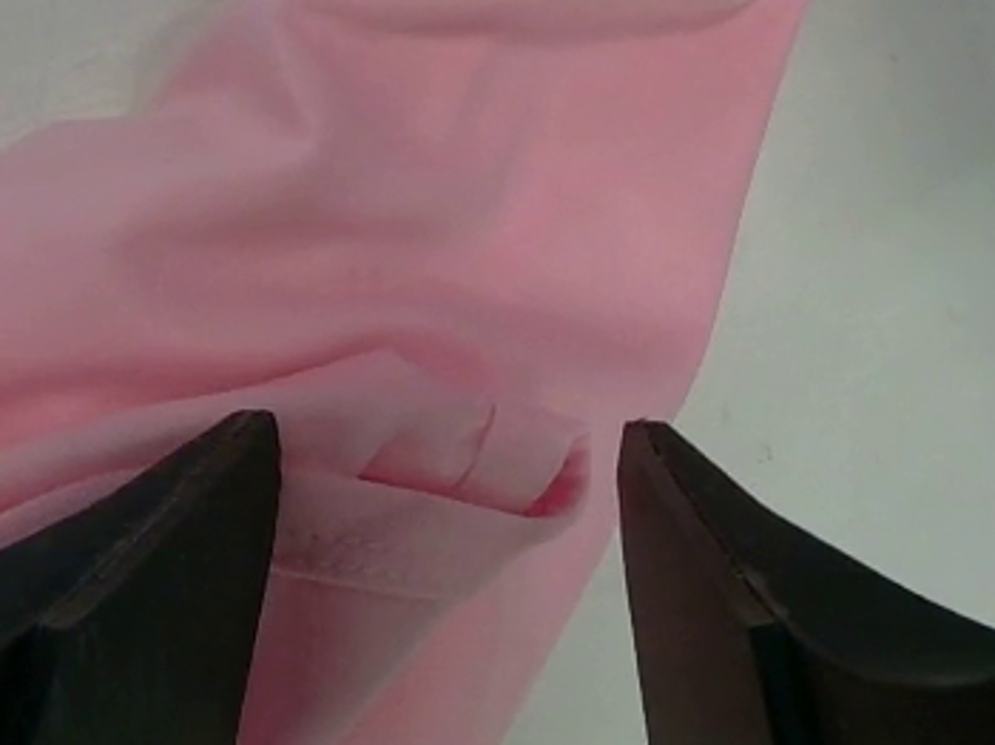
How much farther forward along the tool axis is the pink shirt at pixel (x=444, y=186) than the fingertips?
The pink shirt at pixel (x=444, y=186): 64 mm.
